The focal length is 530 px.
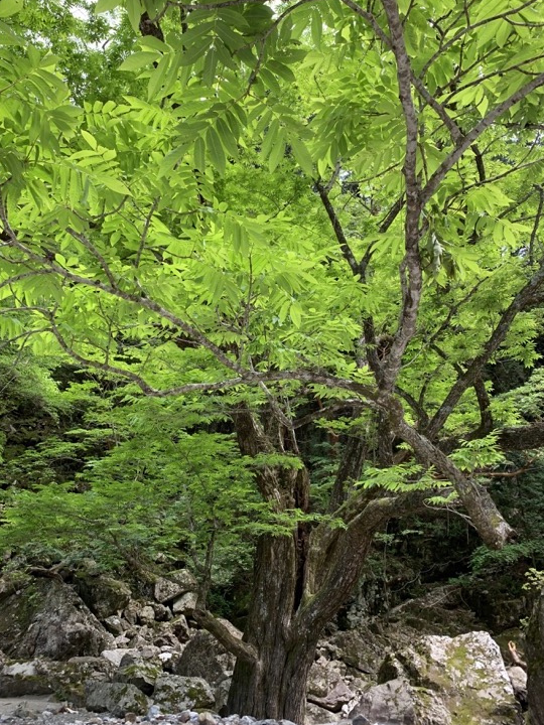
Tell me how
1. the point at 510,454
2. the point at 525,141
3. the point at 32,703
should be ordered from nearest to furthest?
the point at 525,141
the point at 32,703
the point at 510,454

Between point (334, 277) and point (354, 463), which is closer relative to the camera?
point (334, 277)

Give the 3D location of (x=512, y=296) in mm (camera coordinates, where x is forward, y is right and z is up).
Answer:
(5170, 2346, 646)

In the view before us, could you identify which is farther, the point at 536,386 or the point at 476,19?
the point at 536,386

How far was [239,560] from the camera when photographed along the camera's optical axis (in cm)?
1088

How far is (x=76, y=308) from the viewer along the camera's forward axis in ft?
11.4

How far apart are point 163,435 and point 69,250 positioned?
8.27 feet

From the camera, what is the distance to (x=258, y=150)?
739cm

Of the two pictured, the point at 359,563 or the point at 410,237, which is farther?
the point at 359,563

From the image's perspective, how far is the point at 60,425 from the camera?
48.2 ft

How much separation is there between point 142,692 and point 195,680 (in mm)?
856

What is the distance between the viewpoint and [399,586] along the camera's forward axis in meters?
13.1

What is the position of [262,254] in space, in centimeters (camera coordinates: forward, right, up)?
(270, -5, 56)

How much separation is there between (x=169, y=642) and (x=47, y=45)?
9.86m

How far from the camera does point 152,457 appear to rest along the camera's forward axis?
19.6 feet

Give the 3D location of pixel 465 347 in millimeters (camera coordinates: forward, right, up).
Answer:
(5884, 2152, 164)

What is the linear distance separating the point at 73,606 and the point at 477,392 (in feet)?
26.9

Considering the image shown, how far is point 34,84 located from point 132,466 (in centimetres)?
531

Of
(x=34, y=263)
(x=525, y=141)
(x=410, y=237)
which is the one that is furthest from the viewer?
(x=525, y=141)

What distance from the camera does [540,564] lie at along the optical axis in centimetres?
1178

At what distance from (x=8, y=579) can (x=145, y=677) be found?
14.0ft

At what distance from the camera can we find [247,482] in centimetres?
610

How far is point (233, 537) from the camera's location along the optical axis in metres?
6.73
